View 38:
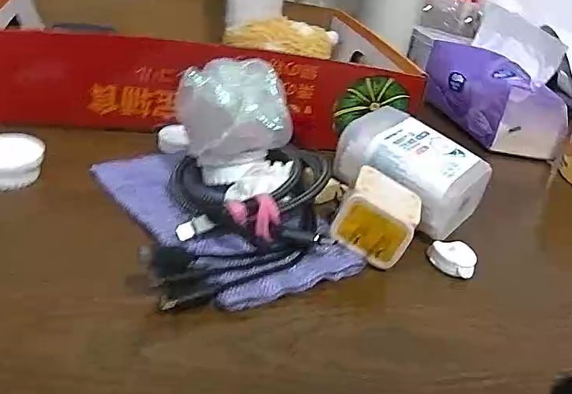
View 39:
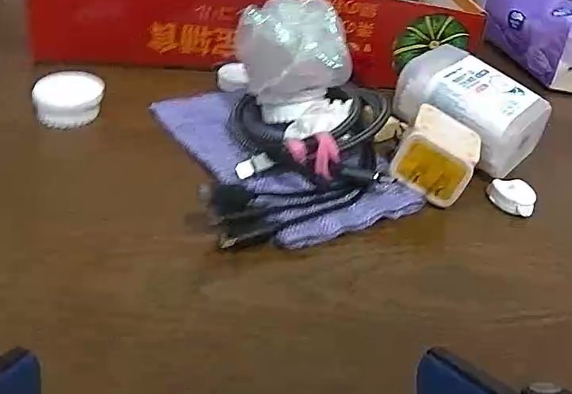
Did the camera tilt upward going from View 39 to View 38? Yes.
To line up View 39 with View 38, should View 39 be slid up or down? Down.
